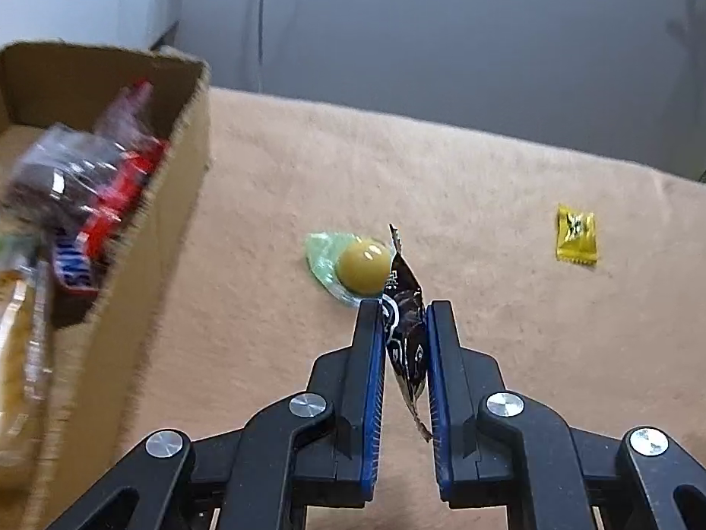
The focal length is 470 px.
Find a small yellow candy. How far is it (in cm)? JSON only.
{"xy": [365, 260], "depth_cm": 21.7}
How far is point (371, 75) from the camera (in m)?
0.739
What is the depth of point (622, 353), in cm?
23.1
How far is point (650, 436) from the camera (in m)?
0.064
